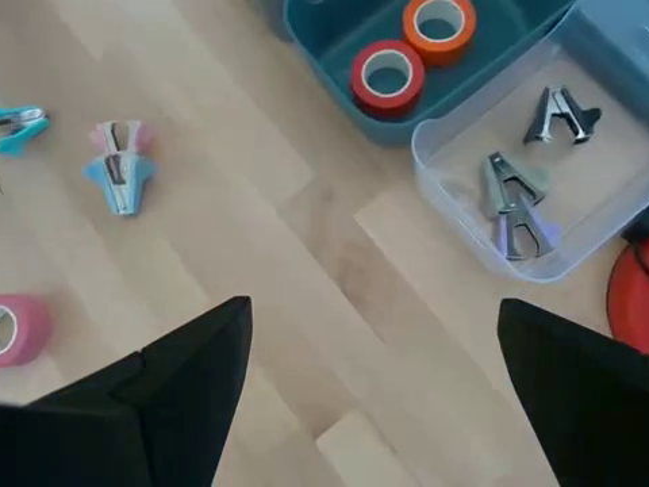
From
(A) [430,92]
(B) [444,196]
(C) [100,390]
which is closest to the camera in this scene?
(C) [100,390]

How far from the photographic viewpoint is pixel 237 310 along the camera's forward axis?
96 mm

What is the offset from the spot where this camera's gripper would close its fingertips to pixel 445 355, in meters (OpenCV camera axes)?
(0.084, 0.072, 0.242)

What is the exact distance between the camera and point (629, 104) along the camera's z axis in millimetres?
356

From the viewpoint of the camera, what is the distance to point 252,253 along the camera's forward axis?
0.384 m

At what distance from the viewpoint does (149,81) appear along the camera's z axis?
42.3 centimetres

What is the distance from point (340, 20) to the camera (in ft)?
1.269

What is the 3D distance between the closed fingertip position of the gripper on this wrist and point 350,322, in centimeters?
26.0

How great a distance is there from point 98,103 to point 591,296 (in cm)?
47.3

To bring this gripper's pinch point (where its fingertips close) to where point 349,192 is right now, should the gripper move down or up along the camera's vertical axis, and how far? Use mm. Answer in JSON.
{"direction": "up", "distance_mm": 62}

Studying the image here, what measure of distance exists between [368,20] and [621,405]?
0.405 meters

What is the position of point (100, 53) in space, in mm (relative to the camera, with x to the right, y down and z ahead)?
(-219, -186, 434)

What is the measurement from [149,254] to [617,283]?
0.390 metres

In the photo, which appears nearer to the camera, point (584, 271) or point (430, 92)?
point (584, 271)

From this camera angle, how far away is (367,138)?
38.7 cm

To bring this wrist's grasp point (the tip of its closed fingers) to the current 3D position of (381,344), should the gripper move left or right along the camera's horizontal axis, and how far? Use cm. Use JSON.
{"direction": "right", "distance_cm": 3.3}

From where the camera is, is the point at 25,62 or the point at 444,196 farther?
the point at 25,62

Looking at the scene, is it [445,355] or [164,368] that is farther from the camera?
[445,355]

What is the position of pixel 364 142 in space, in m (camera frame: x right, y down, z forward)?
(0.036, -0.089, 0.388)

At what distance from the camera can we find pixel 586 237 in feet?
1.149

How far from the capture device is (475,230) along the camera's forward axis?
30.2 centimetres

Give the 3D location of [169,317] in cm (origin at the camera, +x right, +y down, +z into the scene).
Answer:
(-13.3, 6.4, 38.4)

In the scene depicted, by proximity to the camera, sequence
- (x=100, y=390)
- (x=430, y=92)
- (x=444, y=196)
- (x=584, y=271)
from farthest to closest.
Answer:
(x=430, y=92)
(x=584, y=271)
(x=444, y=196)
(x=100, y=390)

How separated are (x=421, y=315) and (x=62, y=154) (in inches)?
14.26

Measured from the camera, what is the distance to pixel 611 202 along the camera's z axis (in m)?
0.351

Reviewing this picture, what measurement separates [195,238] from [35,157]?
0.181m

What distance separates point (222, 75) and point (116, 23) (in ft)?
0.414
